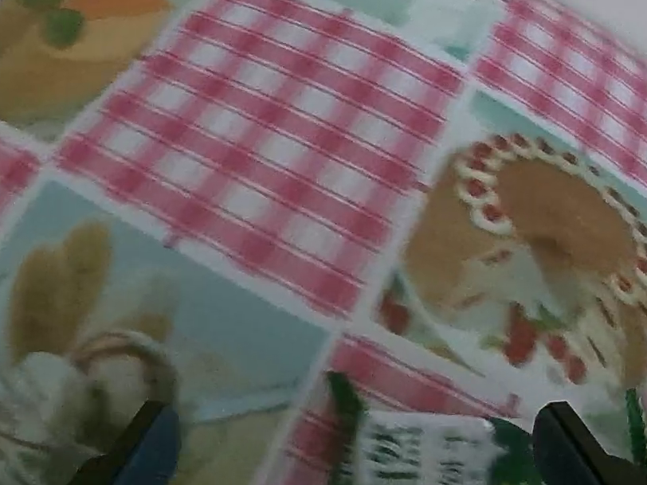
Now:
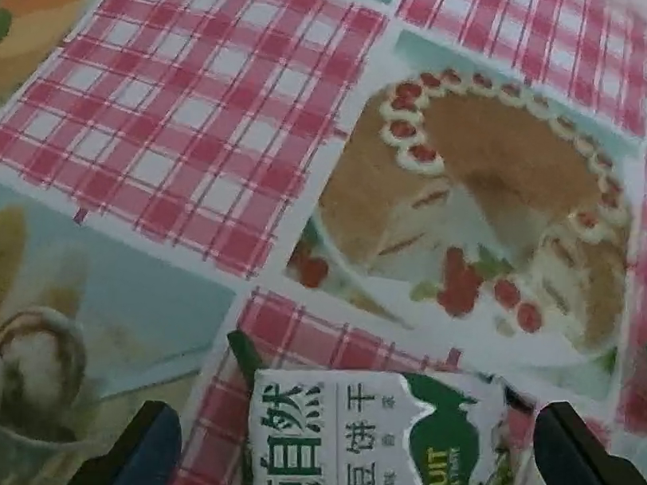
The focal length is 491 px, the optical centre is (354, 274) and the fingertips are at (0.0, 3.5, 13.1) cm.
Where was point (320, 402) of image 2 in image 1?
[420, 441]
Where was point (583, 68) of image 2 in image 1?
[630, 139]
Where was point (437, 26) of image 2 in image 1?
[507, 89]
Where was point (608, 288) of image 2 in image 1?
[640, 346]
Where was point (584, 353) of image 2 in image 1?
[617, 403]
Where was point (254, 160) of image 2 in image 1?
[341, 204]
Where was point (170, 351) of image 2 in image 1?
[262, 383]
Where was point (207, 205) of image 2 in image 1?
[296, 244]
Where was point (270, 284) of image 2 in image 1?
[359, 327]
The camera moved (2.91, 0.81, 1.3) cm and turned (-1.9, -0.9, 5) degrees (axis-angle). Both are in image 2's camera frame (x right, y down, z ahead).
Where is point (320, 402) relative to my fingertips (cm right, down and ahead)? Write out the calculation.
Same point in image 1: (420, 441)
Lens distortion: small
With the camera's turn undone = (420, 441) rotated by (1.9, 0.9, -5) degrees = (441, 417)
Disparity in x = 441 - 320 = 121 px
Pixels from centre = 441 - 354 = 87 px
Depth = (focal length * move right - pixels from centre * move ahead) / disparity = (491 * 2.91 - 87 * 1.3) / 121 = (1428.81 - 113.1) / 121 = 1315.71 / 121 = 10.9 cm
Right of the camera = (x - centre x) * depth / focal length = (320 - 354) * 10.9 / 491 = -0.8 cm
Down from the camera = (y - centre y) * depth / focal length = (402 - 274) * 10.9 / 491 = 2.8 cm
From the fingertips = (right, down, depth) - fingertips = (-0.8, 2.8, 10.9) - (0.0, 3.5, 13.1) = (-0.8, -0.7, -2.2) cm
Is that point where the fingertips would close? maybe
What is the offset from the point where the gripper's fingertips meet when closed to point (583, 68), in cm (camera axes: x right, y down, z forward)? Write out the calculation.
Same point in image 1: (630, 139)
Lens distortion: too large to triangulate
Estimated depth ≈ 18.9 cm
Right of the camera ≈ 10.3 cm
Down from the camera ≈ -9.2 cm
From the fingertips = (right, down, depth) - fingertips = (10.3, -9.2, 18.9) - (0.0, 3.5, 13.1) = (10.3, -12.7, 5.8) cm
Is that point where the fingertips would close? no
